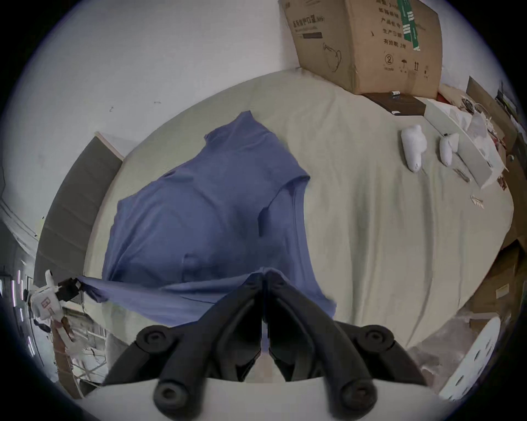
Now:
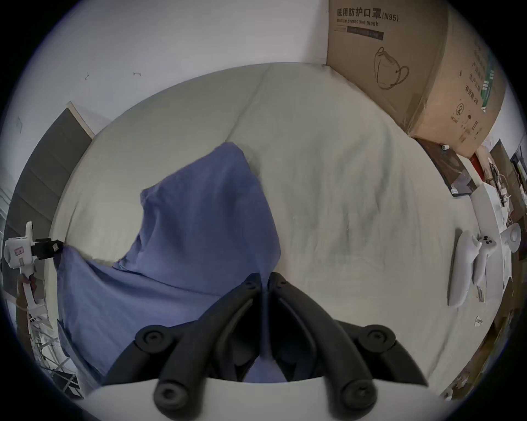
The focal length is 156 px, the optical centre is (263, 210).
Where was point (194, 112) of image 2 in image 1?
[214, 116]
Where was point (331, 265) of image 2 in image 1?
[295, 149]
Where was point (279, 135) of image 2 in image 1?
[266, 114]
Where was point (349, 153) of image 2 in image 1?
[304, 111]
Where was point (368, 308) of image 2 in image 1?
[323, 163]
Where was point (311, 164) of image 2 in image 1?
[282, 120]
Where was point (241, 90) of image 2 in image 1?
[240, 98]
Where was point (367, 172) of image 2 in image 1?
[314, 116]
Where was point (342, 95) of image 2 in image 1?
[306, 84]
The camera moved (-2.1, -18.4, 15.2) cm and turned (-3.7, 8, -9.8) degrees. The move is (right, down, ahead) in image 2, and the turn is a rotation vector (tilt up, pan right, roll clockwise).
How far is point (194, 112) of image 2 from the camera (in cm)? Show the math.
Match in image 1: (214, 116)
Lens distortion: too large to triangulate
Estimated depth ≈ 30.0 cm
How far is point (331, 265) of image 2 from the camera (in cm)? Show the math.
Match in image 1: (295, 149)
Lens distortion: too large to triangulate
Estimated depth ≈ 13.8 cm
